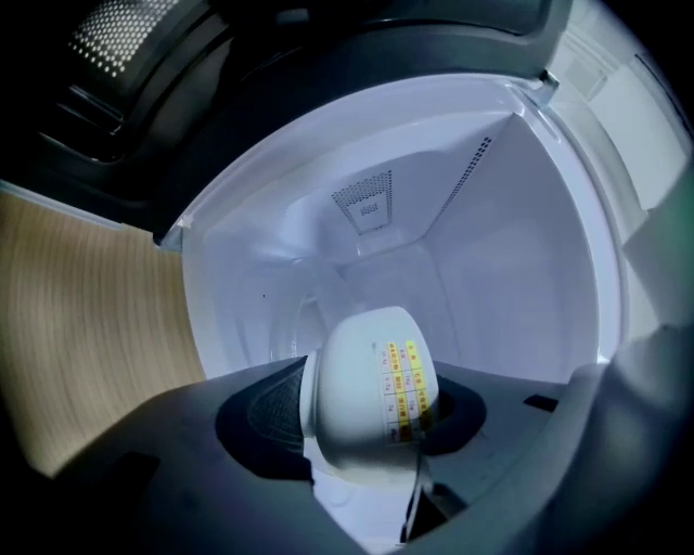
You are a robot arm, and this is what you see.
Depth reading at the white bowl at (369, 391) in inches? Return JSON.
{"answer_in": 2.4}
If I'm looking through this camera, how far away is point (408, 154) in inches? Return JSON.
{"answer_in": 2.5}
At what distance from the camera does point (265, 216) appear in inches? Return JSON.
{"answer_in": 3.3}
